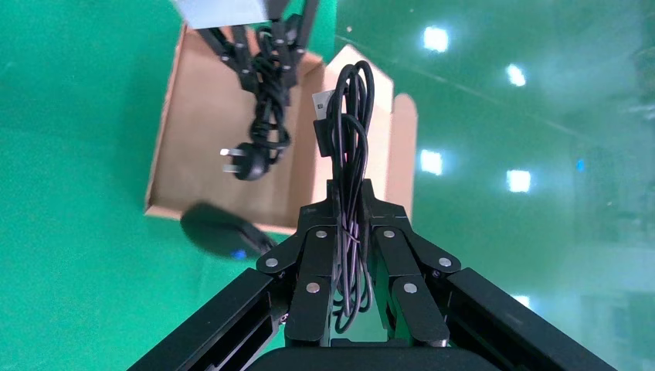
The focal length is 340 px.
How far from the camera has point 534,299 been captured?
677mm

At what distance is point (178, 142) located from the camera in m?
0.388

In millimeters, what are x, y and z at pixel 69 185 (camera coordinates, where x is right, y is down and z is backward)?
(-261, -4, -335)

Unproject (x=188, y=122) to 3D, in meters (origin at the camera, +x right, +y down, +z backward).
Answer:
(-0.167, -0.079, -0.396)

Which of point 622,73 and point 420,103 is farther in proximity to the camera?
point 622,73

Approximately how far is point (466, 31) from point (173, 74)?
0.574 metres

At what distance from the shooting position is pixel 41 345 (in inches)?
12.19

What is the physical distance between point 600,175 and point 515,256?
1.403ft

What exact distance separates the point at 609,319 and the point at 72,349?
106.1 cm

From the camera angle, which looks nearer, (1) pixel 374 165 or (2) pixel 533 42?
(1) pixel 374 165

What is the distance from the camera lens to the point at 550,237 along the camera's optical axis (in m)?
0.727

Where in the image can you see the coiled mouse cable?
[347, 154]

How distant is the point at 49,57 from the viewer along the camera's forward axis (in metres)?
0.339

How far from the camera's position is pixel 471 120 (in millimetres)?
646

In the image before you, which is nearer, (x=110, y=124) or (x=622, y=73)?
(x=110, y=124)

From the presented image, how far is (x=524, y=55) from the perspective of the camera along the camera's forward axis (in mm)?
767

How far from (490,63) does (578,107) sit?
0.347 metres

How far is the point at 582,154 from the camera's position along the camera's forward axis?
0.835 meters
